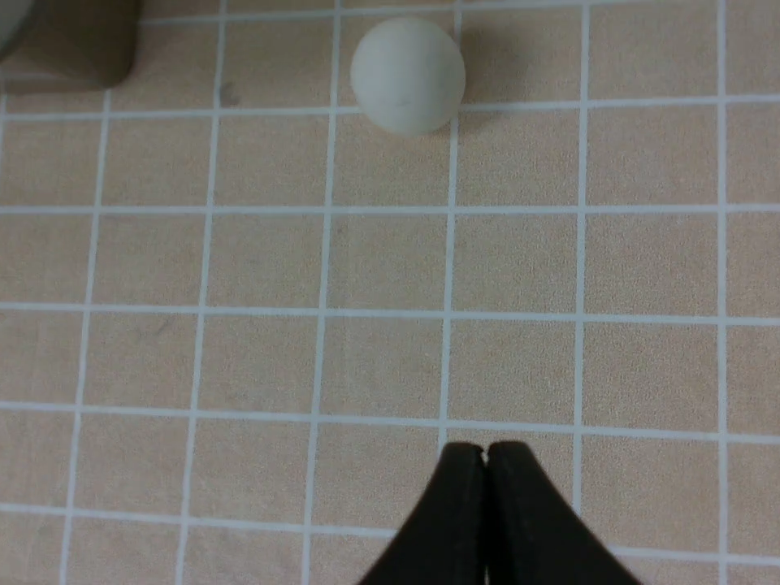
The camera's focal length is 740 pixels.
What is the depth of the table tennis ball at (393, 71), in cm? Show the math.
Physical size ≈ 3.9 cm
Opposite edges: (352, 60), (462, 91)
Size in the image = √((462 − 352)² + (91 − 60)²) = 114 px
Distance = focal length × physical size ÷ size in the image = 740 × 3.9 ÷ 114 = 25.3 cm
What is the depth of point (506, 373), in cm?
26.4
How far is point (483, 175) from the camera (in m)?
0.27
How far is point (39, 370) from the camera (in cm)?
29.2
